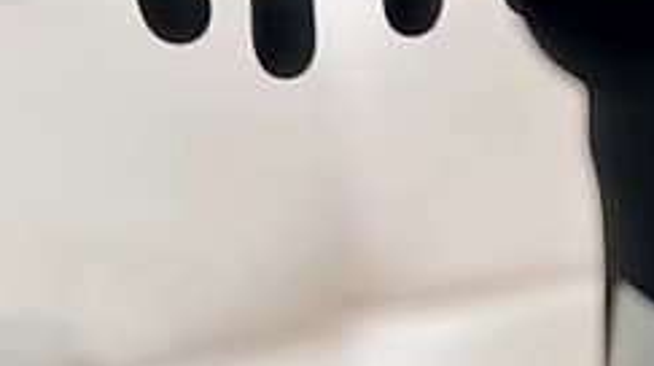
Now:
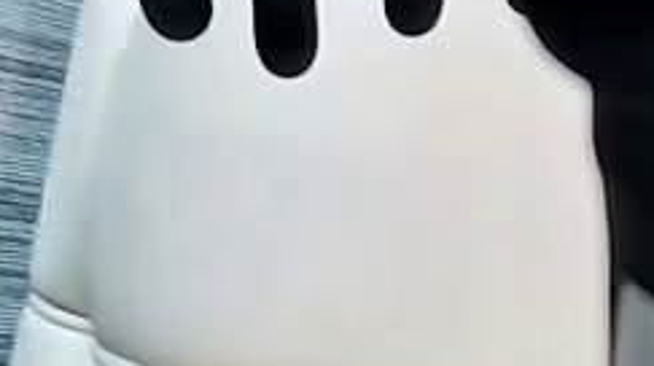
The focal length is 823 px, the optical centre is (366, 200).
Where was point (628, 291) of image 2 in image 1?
on the gripper
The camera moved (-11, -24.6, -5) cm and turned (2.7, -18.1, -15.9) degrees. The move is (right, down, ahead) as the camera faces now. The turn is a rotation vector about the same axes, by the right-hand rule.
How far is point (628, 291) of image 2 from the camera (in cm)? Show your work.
In image 1: it moves with the camera, so can't triangulate
Estimated depth ≈ 7.8 cm
